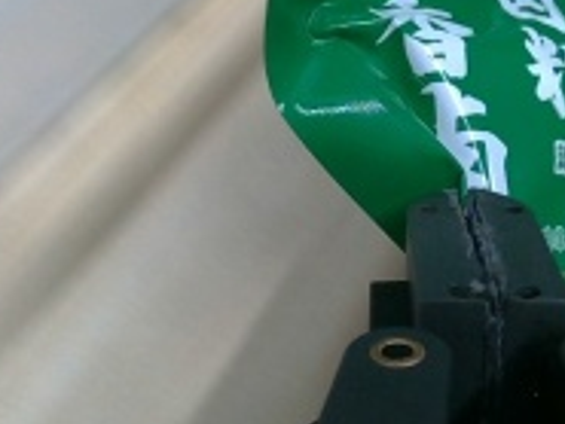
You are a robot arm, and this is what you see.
**Is it the case that point [505, 416] lies farther from the camera than point [184, 260]?**
no

**What distance is point [511, 93] from the camera at, in mm? No need to be exact. Reply in plain English.**
The camera is 150 mm from point [511, 93].

**what depth is point [7, 123] at
Measure in mm. No need to be exact. Reply in plain English.**
Depth: 184 mm.

**Find out if point [300, 233] is farther than 300 mm from the camera**
no

**What's the camera's distance to point [87, 102], in mm? No need to be exact. Reply in plain English.**
188 mm or so.

**At what distance from the camera does point [62, 385] appear, in mm? No need to be exact. Reply in plain English.**
I'd say 149 mm.

**Length of the straight line joining point [62, 385] and point [7, 123], in mm? No need to be exact. Reply in plain English.**
73 mm

